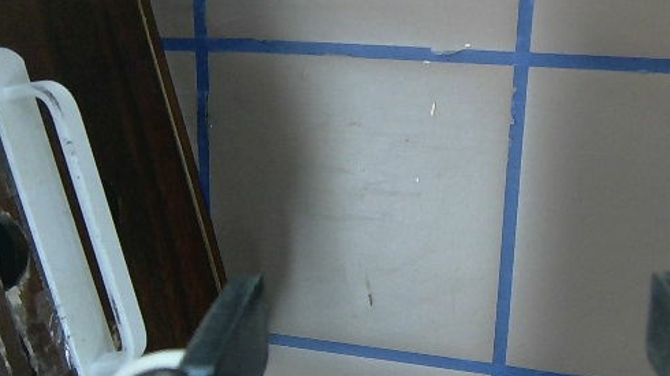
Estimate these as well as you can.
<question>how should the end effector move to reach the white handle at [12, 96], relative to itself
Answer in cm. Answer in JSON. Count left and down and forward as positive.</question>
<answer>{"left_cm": 21.9, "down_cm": -2.3, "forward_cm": 17.3}</answer>
